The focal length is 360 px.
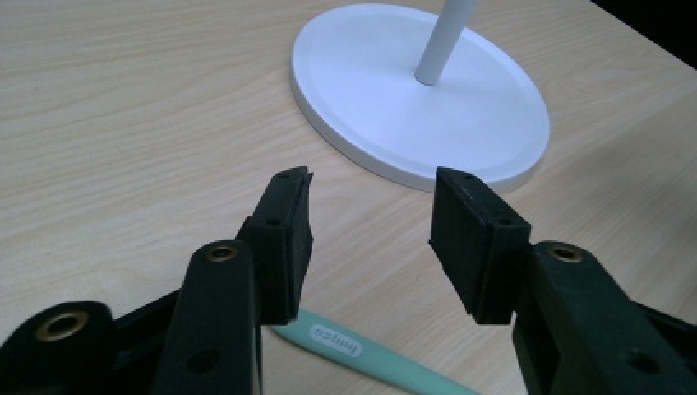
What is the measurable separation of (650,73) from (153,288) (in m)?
0.528

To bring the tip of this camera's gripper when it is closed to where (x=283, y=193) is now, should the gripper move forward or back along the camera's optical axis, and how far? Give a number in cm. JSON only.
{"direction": "back", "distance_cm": 2.0}

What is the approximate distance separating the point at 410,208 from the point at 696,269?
0.206 m

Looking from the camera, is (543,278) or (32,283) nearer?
(543,278)

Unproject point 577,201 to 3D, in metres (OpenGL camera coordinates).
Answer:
(0.165, -0.003, -0.255)

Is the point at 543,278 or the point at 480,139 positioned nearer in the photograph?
the point at 543,278

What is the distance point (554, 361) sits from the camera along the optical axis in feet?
0.223

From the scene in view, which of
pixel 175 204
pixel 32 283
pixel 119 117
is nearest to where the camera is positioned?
pixel 32 283

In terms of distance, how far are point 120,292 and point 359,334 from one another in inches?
4.25

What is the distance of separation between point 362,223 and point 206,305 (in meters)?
0.149

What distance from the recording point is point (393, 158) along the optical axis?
223mm

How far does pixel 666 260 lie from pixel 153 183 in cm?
32.9

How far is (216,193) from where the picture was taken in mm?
195

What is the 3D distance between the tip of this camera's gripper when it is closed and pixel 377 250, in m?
0.086

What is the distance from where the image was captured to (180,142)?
0.209 metres

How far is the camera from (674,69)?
422 mm

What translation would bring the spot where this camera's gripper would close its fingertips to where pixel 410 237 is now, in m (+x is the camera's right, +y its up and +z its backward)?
(0.026, -0.016, -0.093)

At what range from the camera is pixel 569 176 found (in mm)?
268

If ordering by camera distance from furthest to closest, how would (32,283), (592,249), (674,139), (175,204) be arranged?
1. (674,139)
2. (592,249)
3. (175,204)
4. (32,283)

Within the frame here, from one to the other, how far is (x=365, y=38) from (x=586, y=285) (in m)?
0.274

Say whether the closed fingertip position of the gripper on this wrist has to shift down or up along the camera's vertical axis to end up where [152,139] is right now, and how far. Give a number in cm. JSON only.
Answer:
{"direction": "up", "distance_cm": 4.2}

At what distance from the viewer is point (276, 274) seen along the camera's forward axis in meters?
0.081

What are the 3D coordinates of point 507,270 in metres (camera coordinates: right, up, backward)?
(0.036, -0.017, -0.082)

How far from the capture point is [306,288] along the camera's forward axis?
176 mm

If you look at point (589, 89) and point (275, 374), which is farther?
point (589, 89)

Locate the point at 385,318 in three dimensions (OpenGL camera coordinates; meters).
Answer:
(0.018, -0.059, -0.176)

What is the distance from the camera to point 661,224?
0.261 metres
